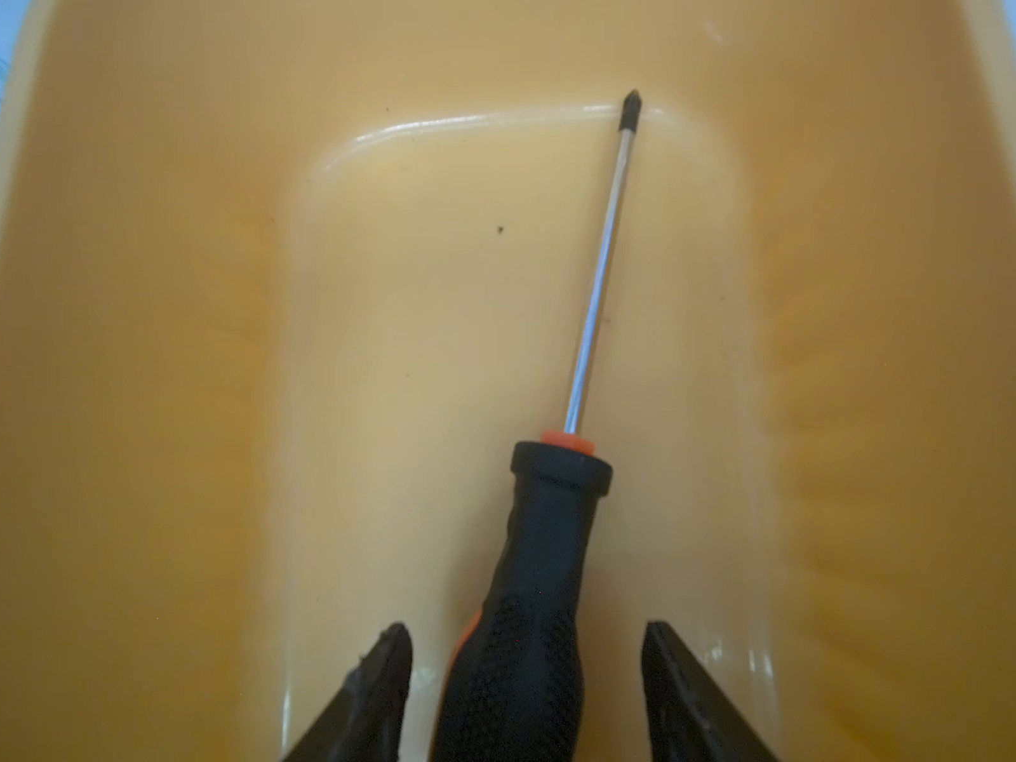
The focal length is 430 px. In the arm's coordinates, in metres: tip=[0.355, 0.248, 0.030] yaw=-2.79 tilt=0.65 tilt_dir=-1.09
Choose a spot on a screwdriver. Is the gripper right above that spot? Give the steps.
Screwdriver: pixel (512, 694)
Going straight down, the gripper lands at: (524, 641)
Error right in the picture ≈ 0.001 m
Error up in the picture ≈ -0.001 m
Picture right, in the arm's axes = (cos(yaw), sin(yaw)) = (cos(-2.79), sin(-2.79)) = (-0.939, -0.344)
Picture up, in the arm's axes = (-sin(yaw), cos(yaw)) = (0.344, -0.939)
Move = error right * picture right + error up * picture up = 0.001 * (-0.939, -0.344) + (-0.001) * (0.344, -0.939) = (-0.001, 0.001) m
Goal = tip + move = (0.355, 0.248) + (-0.001, 0.001) = (0.354, 0.249) m
Length of the move = sqrt((-0.001)^2 + 0.001^2) = 0.001 m
Lined up (within 0.02 m)? 0.001 < 0.02, so yes
